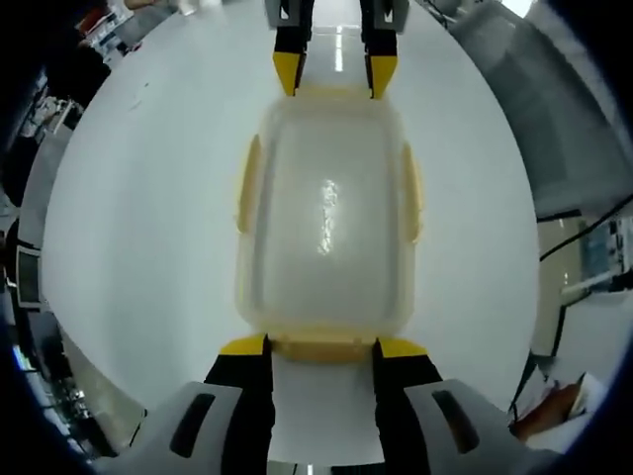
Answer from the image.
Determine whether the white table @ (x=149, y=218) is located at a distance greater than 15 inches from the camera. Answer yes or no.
No.
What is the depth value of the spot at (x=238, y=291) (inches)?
I'd estimate 5.8 inches.
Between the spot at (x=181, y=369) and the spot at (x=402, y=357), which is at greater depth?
The spot at (x=181, y=369) sits farther back.
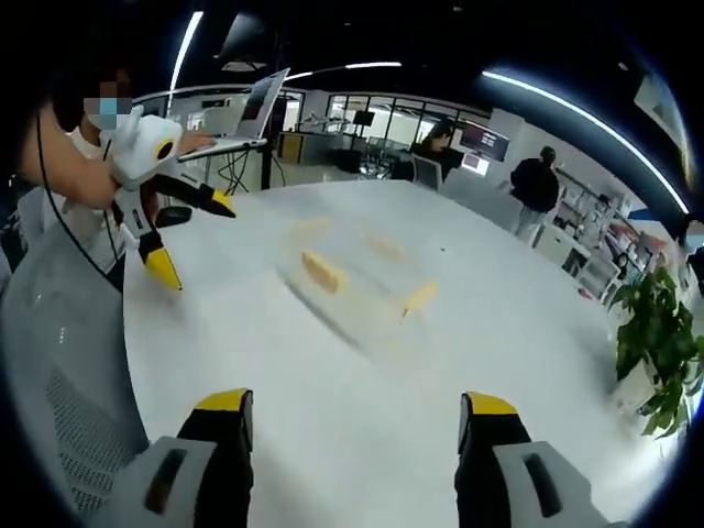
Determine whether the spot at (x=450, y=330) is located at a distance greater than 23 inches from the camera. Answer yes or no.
No.
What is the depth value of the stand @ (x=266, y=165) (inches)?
I'd estimate 30.2 inches.
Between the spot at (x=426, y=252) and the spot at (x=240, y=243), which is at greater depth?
The spot at (x=426, y=252) sits farther back.
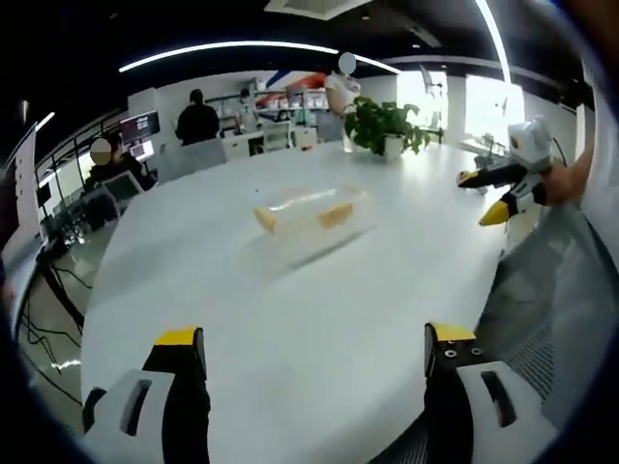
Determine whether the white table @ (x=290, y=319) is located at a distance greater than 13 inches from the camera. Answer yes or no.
No.
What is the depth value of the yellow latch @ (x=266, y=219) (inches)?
I'd estimate 10.9 inches.
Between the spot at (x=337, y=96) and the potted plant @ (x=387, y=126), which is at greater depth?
The spot at (x=337, y=96) sits farther back.
